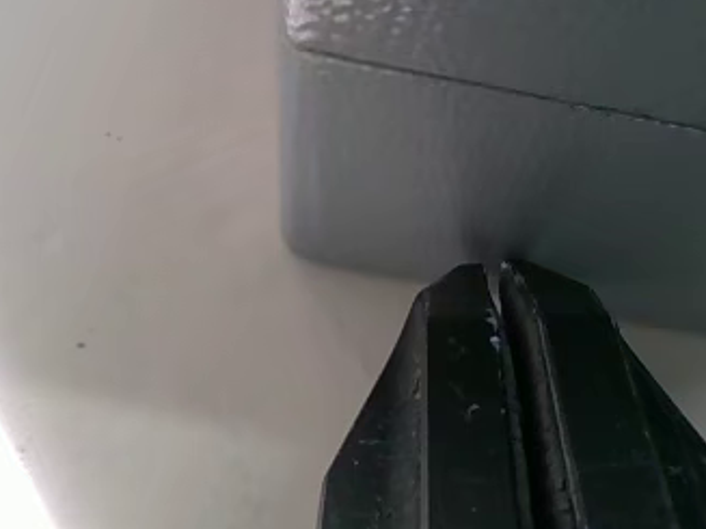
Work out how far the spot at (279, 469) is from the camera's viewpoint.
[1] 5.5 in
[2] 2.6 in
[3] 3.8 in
3
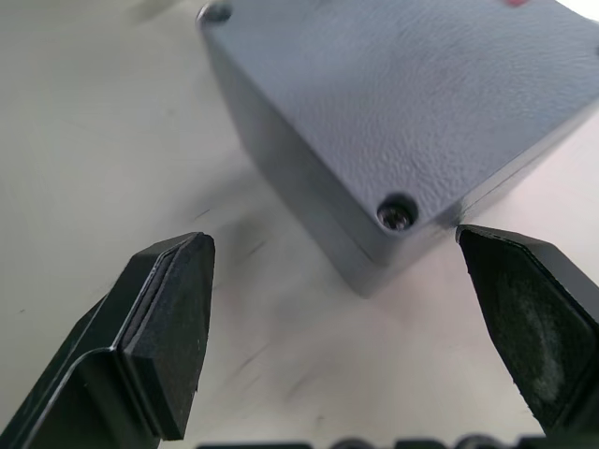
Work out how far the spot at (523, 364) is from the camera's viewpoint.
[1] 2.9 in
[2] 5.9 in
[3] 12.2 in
1
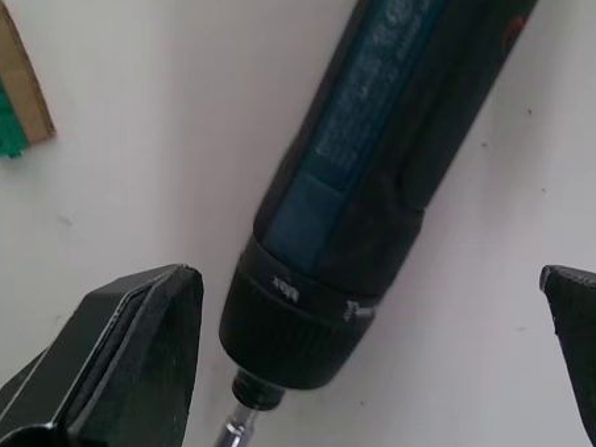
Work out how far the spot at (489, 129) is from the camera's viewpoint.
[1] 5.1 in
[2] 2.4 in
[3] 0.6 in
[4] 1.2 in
1
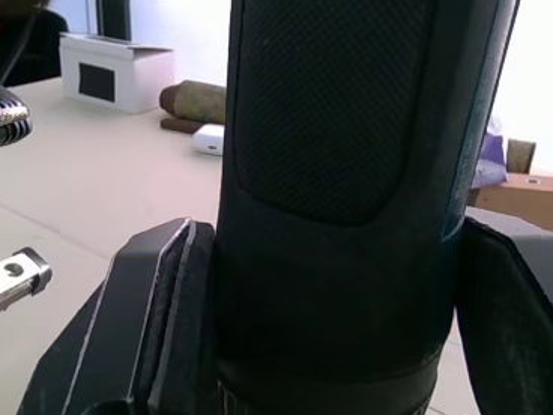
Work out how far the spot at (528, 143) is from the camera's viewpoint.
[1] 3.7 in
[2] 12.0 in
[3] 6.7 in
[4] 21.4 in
4
